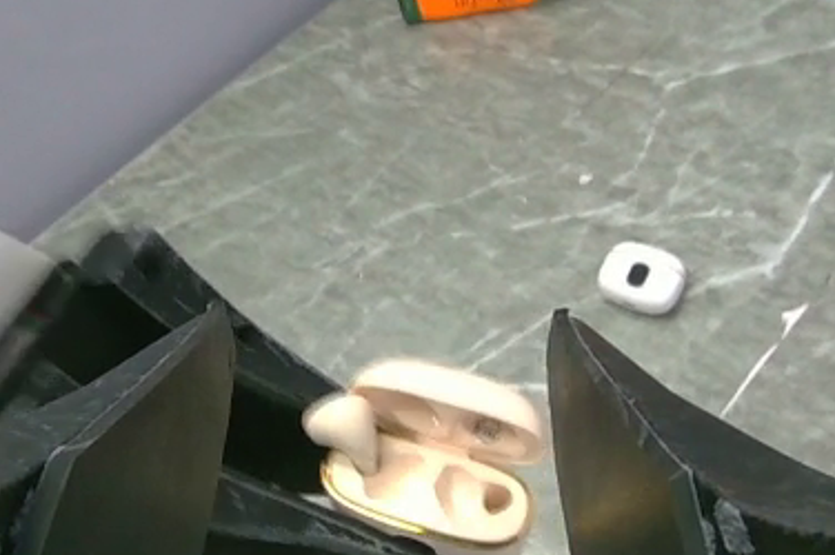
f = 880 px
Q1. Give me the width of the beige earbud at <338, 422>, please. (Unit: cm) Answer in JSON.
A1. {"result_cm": 1.9}

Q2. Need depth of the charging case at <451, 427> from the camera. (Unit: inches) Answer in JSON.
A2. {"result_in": 8.9}

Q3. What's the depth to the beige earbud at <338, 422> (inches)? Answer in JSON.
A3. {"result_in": 8.8}

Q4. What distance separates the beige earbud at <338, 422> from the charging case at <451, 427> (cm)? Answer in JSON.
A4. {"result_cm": 2.9}

